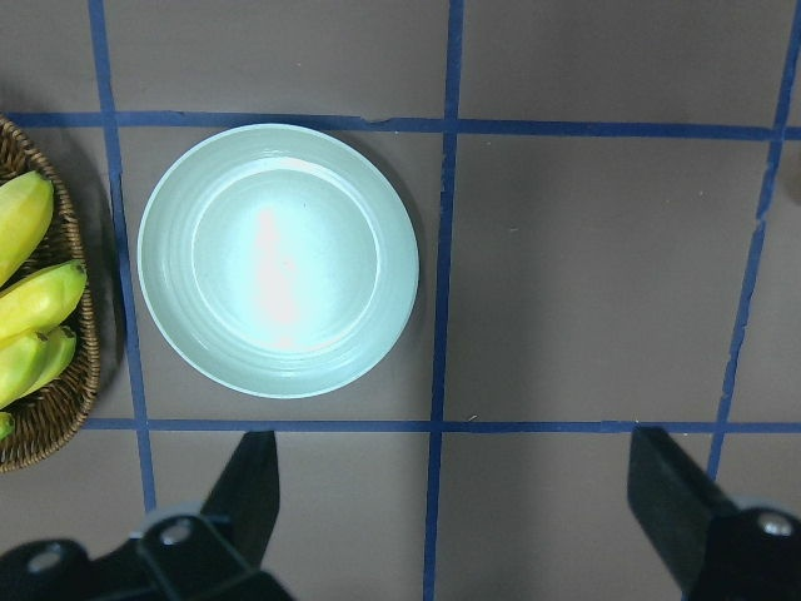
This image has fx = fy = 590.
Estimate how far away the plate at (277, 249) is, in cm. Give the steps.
Actual size ≈ 19.5 cm
Edge pixels: (138, 261), (417, 261)
Size in pixels = 417 - 138 = 279 px
Distance from the camera = focal length × actual size / size in pixels = 590 × 19.5 / 279 = 41.2 cm
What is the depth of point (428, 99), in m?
0.406
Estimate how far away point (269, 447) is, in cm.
13.7
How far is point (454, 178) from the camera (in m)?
0.422
